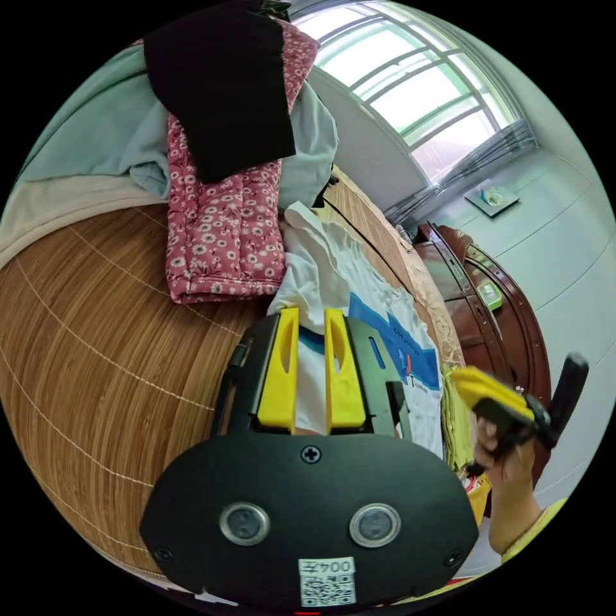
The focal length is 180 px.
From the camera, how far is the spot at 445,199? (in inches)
About 70 inches

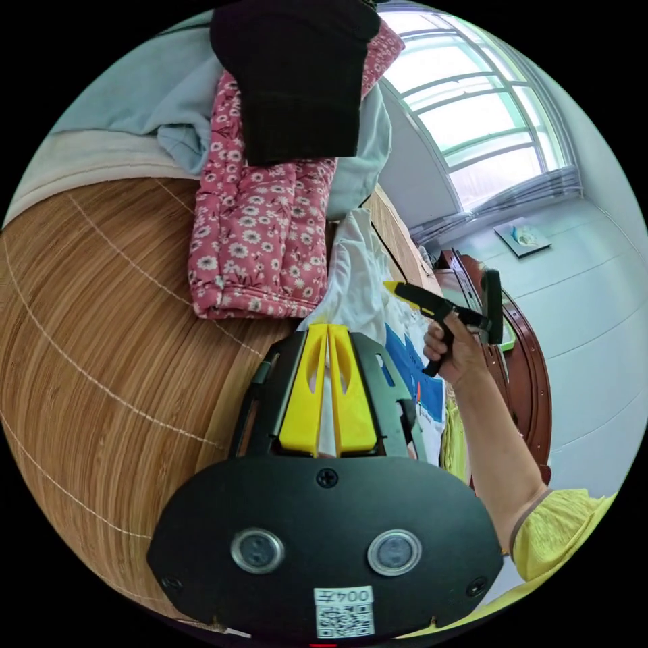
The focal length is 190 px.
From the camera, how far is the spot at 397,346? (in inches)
About 16 inches

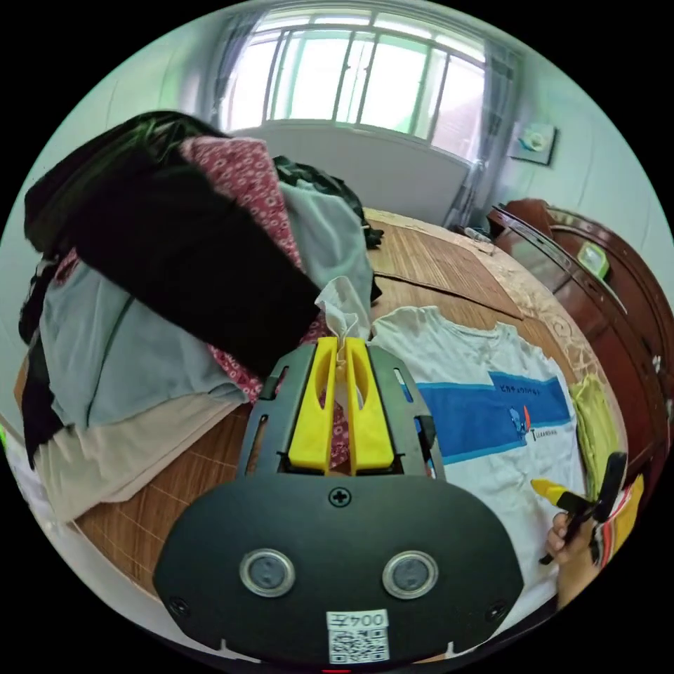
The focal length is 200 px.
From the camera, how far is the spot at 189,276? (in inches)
About 8 inches

